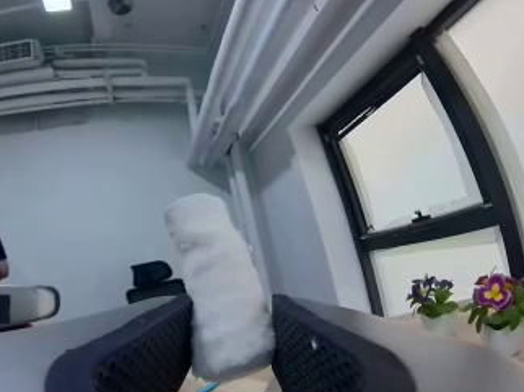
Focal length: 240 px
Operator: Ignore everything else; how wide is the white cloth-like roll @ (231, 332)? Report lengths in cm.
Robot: 3.1 cm.
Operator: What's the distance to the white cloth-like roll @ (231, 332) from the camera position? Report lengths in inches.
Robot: 3.7 in.
